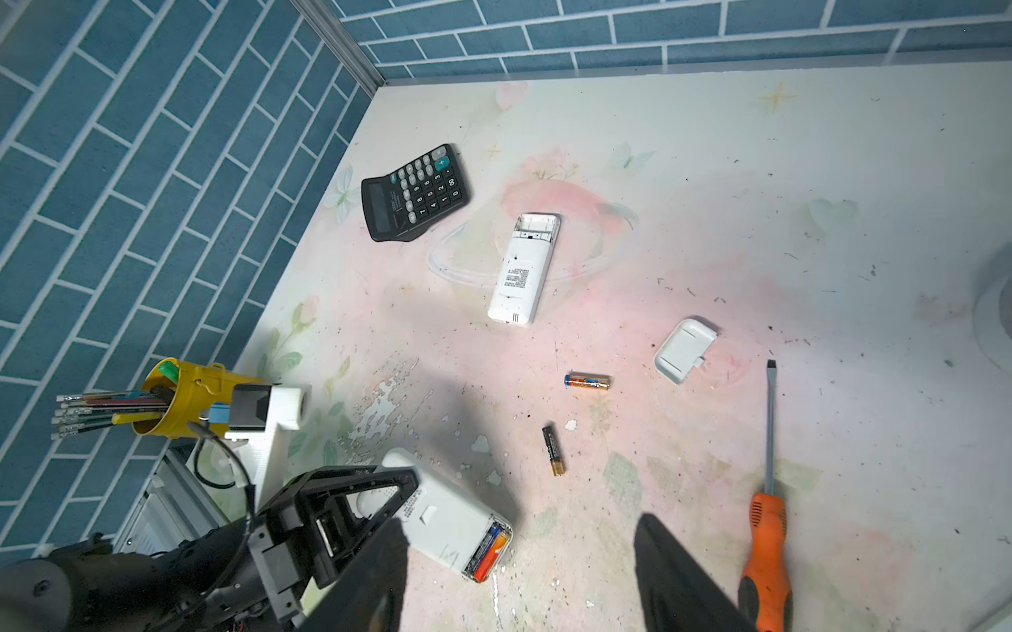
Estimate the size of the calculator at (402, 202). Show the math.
Actual span ≈ 14.9 cm
Endpoints: (365, 219), (462, 176)
Apparent span = √((462 - 365)² + (219 - 176)²) = 106 px
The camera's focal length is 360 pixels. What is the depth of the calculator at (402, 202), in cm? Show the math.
Depth = focal length · actual span / apparent span = 360 · 14.9 / 106 = 50.6 cm
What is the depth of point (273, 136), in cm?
60.9
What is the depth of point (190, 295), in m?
0.572
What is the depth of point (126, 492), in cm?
57.3
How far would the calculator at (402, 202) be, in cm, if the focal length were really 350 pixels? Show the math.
Depth = focal length · actual span / apparent span = 350 · 14.9 / 106 = 49.2 cm
